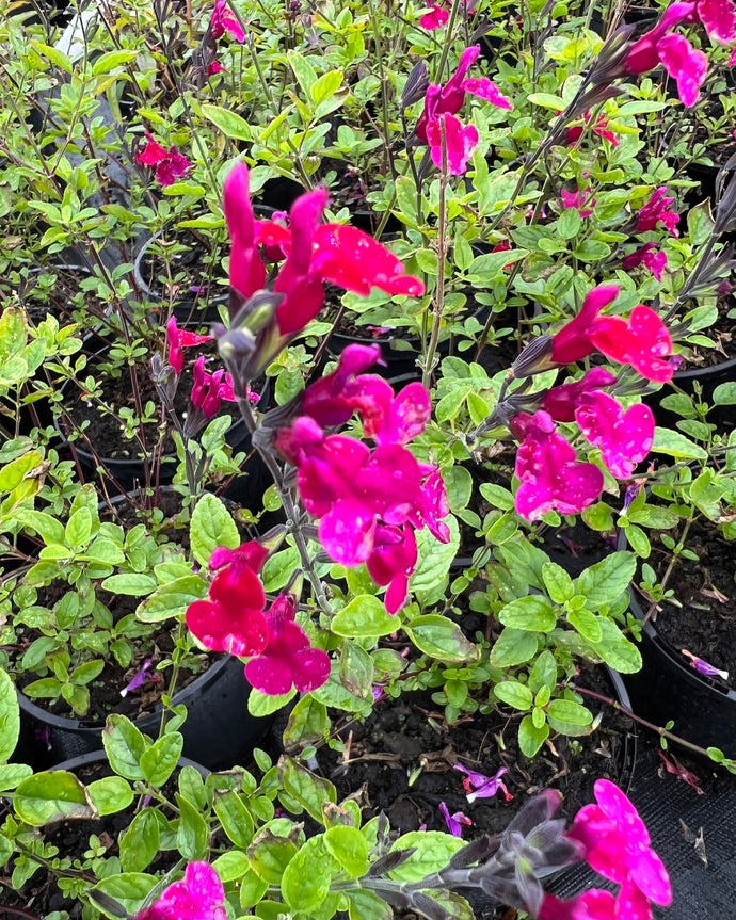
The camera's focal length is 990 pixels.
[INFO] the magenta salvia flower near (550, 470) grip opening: 2.0 centimeters
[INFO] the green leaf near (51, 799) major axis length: 2.1 centimeters
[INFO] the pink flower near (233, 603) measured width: 2.0 centimeters
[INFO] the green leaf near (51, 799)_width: 1.4 centimeters
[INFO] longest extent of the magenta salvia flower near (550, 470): 3.3 centimeters
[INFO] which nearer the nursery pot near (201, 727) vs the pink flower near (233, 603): the pink flower
